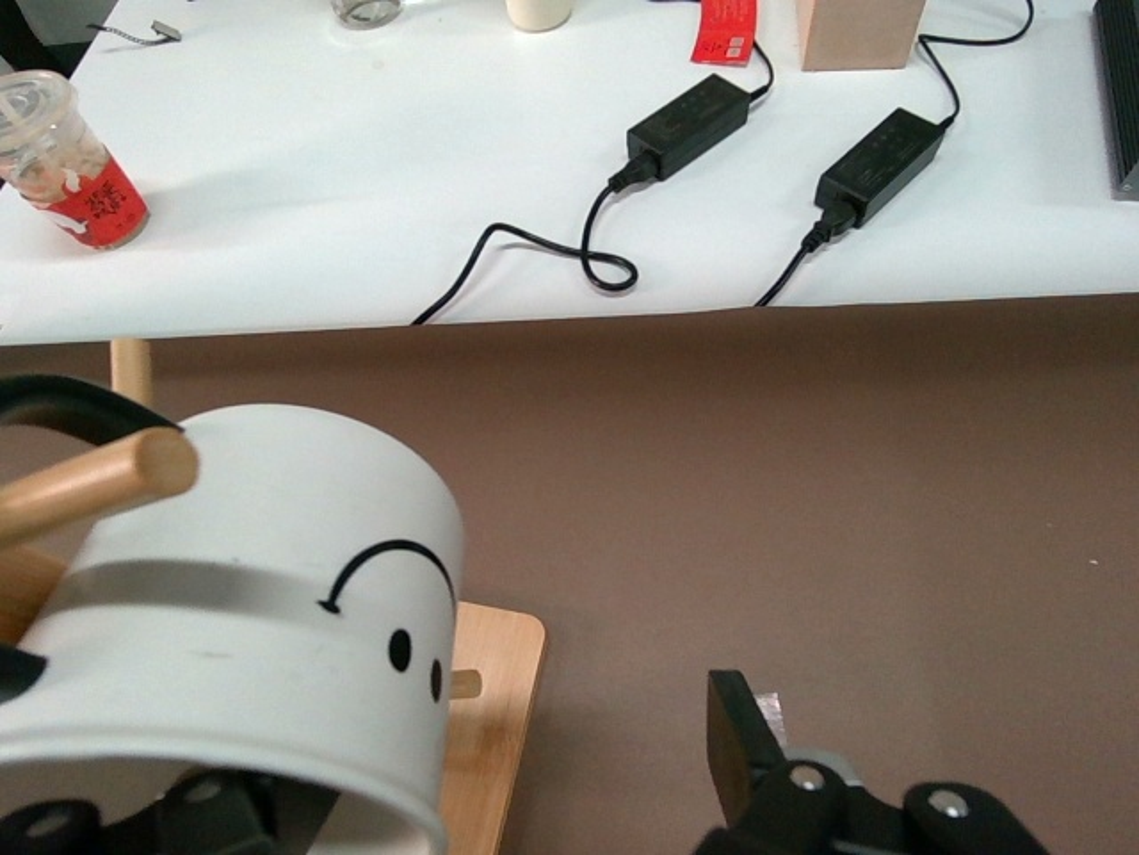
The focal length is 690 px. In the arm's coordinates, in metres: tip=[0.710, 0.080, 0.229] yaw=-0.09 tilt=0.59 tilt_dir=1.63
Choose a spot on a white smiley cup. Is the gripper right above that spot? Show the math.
White smiley cup: at (255, 622)
Going straight down, the gripper lands at: (603, 756)
Error right in the picture ≈ -0.042 m
Error up in the picture ≈ 0.006 m
Picture right, in the arm's axes = (cos(yaw), sin(yaw)) = (cos(-0.09), sin(-0.09)) = (0.996, -0.090)
Picture up, in the arm's axes = (-sin(yaw), cos(yaw)) = (0.090, 0.996)
Move = error right × picture right + error up × picture up = -0.042 × (0.996, -0.090) + 0.006 × (0.090, 0.996) = (-0.041, 0.010) m
Target = tip + move = (0.710, 0.080) + (-0.041, 0.010) = (0.669, 0.090) m
Length of the move = √((-0.041)² + 0.010²) = 0.042 m
Lined up (within 0.02 m)? 0.042 ≥ 0.02, so no
